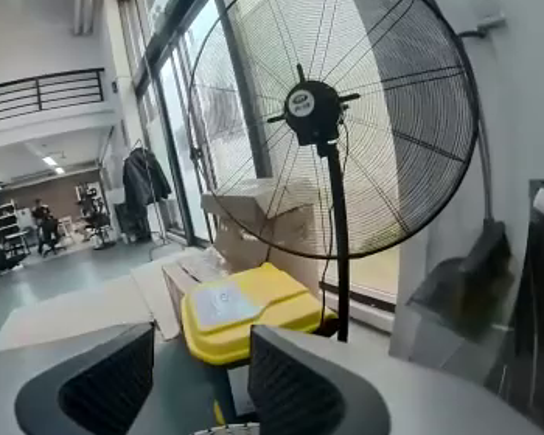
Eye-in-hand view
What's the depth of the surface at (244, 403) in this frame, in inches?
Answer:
22.9 in
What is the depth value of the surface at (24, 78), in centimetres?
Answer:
229.2 cm
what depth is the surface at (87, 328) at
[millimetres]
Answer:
1258 mm
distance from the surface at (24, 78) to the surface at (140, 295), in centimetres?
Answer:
461.0 cm
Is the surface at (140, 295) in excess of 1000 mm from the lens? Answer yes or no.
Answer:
yes
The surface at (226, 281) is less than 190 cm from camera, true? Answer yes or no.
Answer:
yes
